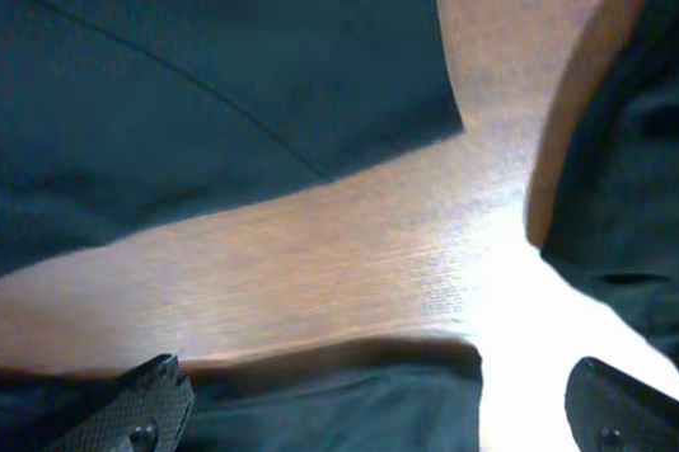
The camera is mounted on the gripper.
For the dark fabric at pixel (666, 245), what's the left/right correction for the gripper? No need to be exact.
140 millimeters to the right
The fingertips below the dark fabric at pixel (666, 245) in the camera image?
yes
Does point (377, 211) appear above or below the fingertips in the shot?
above
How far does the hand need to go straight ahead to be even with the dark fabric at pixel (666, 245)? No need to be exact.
106 millimeters
